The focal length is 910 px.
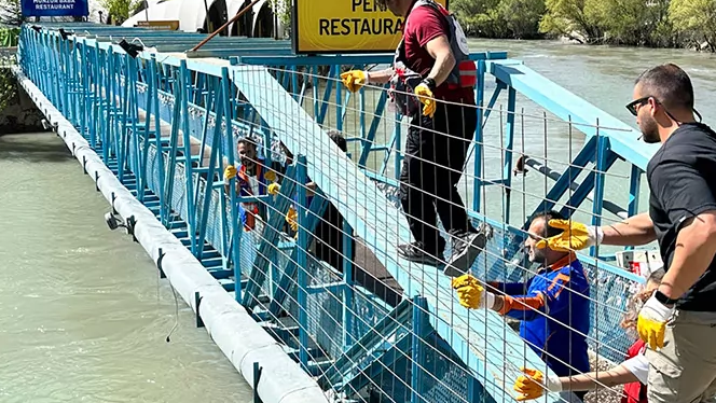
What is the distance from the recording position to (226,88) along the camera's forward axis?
6.29 meters

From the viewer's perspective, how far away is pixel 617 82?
1325 inches

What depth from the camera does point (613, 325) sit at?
18.7 ft

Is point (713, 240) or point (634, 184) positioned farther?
point (634, 184)

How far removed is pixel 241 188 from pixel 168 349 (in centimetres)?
270

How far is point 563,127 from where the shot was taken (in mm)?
21317

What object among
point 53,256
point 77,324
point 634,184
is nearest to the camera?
point 634,184

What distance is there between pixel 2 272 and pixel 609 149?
28.6 ft

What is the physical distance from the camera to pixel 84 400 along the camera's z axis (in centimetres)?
764

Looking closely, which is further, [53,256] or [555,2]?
[555,2]

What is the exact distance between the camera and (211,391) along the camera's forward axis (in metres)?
7.63

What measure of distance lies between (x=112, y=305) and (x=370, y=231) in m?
6.62

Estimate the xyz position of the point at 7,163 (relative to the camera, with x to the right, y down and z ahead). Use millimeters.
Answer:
(-7634, -829, 19826)

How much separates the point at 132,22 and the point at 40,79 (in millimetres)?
12469

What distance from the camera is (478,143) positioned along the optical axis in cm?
572

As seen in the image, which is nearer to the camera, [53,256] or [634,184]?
[634,184]

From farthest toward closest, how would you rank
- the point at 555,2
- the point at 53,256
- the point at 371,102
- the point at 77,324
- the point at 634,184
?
the point at 555,2 > the point at 371,102 > the point at 53,256 > the point at 77,324 > the point at 634,184

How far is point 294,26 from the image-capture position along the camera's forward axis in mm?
7118

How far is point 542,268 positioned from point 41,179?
15.2m

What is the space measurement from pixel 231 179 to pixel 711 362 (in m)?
4.11

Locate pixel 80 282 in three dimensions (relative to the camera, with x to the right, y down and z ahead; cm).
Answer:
(-339, 100, 1110)

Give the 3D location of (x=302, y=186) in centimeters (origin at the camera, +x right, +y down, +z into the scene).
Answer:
(-33, -8, 535)

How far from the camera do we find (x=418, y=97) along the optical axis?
4.36 meters
